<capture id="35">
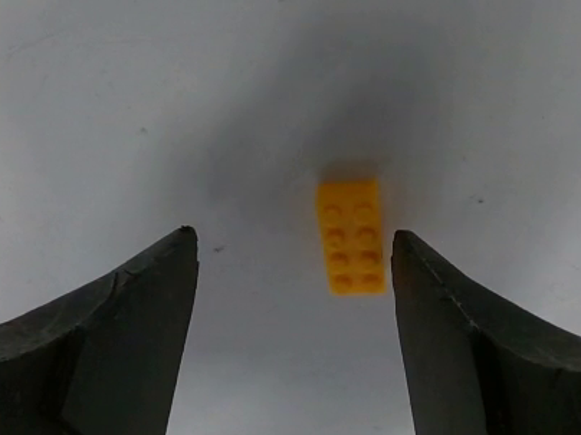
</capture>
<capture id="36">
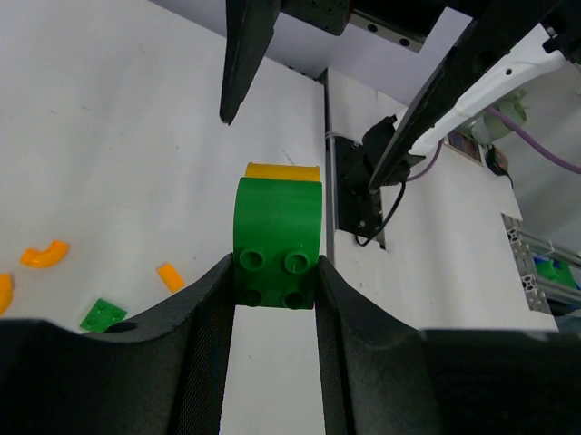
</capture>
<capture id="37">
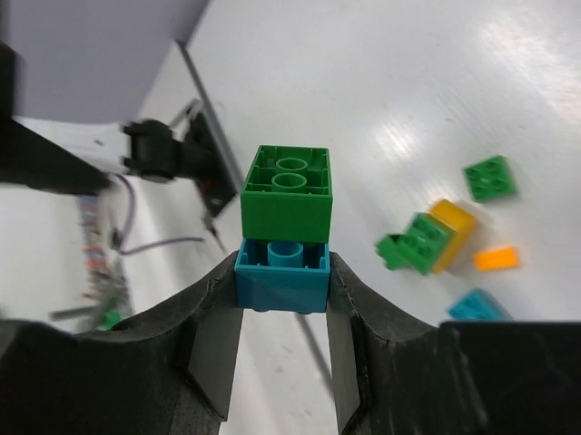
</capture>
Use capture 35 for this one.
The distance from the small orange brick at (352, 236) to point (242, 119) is 42 millimetres.
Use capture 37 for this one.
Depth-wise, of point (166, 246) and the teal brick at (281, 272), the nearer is the teal brick at (281, 272).
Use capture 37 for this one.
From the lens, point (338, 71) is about 434 millimetres away.
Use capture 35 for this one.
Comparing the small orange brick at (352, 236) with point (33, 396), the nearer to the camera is point (33, 396).
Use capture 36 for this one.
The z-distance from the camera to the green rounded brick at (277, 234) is 128 millimetres.
